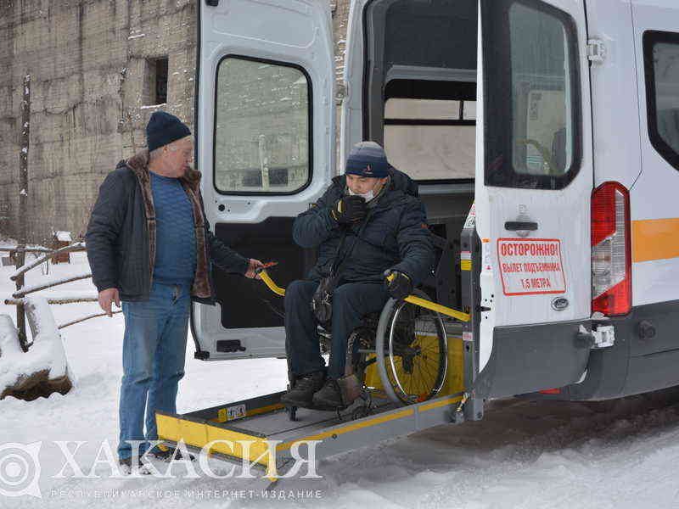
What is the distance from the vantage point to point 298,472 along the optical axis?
3852 millimetres

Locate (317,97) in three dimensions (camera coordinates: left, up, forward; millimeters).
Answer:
(128, 932, 4925)

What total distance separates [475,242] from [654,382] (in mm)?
1190

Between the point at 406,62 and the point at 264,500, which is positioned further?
the point at 406,62

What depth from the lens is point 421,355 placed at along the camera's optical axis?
417cm

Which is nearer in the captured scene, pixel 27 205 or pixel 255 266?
pixel 255 266

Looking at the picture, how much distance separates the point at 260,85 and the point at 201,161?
576mm

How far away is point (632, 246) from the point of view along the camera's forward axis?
12.0 ft

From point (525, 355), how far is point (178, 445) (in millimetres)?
1558

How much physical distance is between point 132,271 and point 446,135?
2.96 m

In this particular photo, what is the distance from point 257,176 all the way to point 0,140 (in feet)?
59.5

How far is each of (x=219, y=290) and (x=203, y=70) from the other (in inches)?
46.5

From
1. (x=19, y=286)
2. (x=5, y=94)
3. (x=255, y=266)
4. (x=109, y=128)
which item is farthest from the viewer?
(x=5, y=94)

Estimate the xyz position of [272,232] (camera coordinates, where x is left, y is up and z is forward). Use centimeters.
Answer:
(38, 13, 473)

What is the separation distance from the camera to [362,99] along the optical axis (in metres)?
5.04

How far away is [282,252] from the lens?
15.6 feet

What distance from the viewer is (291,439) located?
10.7 feet

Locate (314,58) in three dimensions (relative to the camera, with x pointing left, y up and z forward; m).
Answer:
(0.15, 1.16, 4.91)

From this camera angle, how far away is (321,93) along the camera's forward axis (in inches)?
194

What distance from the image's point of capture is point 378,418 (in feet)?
11.4

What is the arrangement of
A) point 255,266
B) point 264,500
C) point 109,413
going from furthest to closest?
point 109,413 > point 255,266 > point 264,500

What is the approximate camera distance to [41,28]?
62.8ft

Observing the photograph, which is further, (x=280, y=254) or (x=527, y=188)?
(x=280, y=254)
